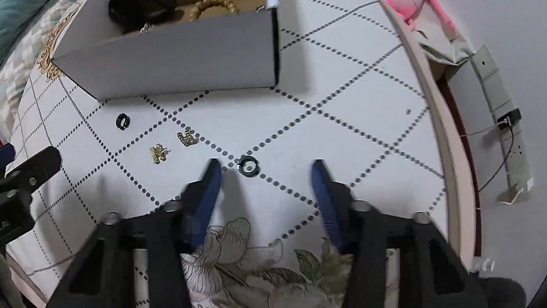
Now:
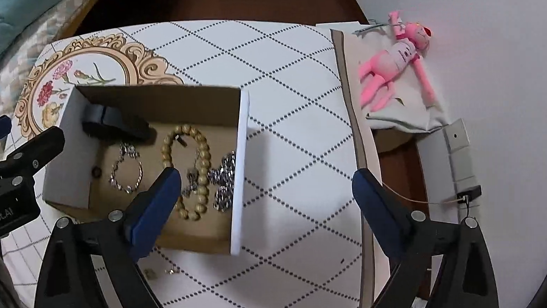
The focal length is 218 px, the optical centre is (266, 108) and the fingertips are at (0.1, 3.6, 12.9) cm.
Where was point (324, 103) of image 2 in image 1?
out of view
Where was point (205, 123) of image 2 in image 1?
out of view
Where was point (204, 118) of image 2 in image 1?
out of view
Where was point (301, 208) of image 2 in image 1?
[344, 51]
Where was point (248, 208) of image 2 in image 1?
[285, 51]
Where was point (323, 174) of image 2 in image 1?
[359, 23]
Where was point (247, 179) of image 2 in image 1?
[281, 28]
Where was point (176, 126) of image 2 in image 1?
out of view
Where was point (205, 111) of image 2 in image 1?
out of view
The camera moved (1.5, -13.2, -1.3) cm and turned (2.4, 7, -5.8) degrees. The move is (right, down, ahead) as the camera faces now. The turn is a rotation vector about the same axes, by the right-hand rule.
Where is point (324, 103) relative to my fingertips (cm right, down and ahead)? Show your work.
Same point in image 1: out of view, so can't triangulate
Depth by eye ~ 24.9 cm
Right of the camera ~ 6.8 cm
Down from the camera ~ -0.6 cm
Offset = (right, down, depth) - fingertips = (6.8, -0.6, 24.9) - (0.1, 3.6, 12.9) = (6.7, -4.2, 12.0) cm
Between the fingers? no
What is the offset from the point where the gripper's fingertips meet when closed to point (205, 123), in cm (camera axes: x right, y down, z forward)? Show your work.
Same point in image 1: out of view, so can't triangulate
Depth by eye ~ 21.4 cm
Right of the camera ~ -6.2 cm
Down from the camera ~ 1.5 cm
Offset = (right, down, depth) - fingertips = (-6.2, 1.5, 21.4) - (0.1, 3.6, 12.9) = (-6.3, -2.1, 8.5) cm
Between the fingers? no
